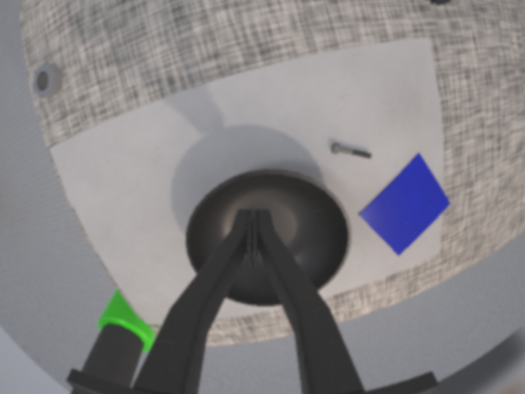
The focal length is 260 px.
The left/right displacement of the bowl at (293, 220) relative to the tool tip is 3.6cm to the right.
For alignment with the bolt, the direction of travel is right.
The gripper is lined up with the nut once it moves 22.7cm to the left and 11.0cm up.
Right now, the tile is 18.7cm from the gripper tips.
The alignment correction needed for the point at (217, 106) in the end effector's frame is 3.2cm to the left and 6.6cm up.
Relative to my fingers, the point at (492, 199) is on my right.
